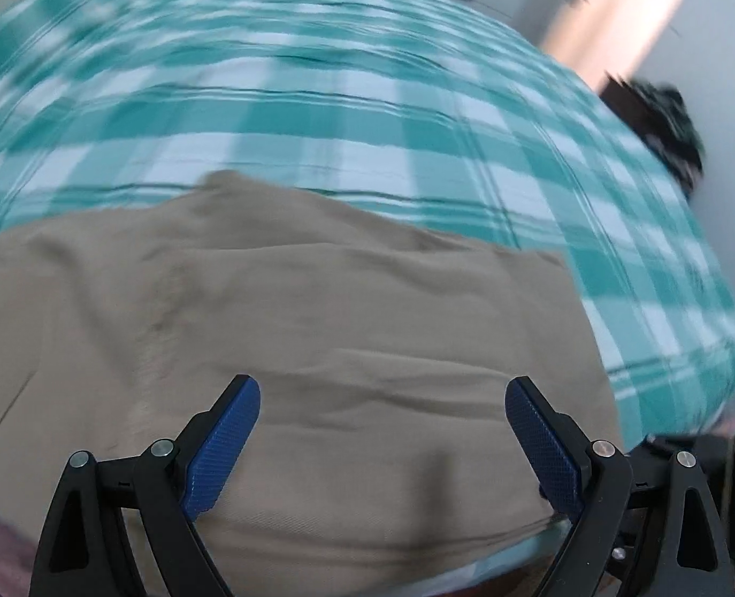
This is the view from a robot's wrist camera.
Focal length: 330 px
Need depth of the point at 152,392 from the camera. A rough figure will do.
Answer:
I'd say 15 centimeters.
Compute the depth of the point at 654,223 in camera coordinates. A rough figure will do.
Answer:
I'd say 43 centimeters.
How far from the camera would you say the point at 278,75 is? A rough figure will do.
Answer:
Approximately 35 centimeters.
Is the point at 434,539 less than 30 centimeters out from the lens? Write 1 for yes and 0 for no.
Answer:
1
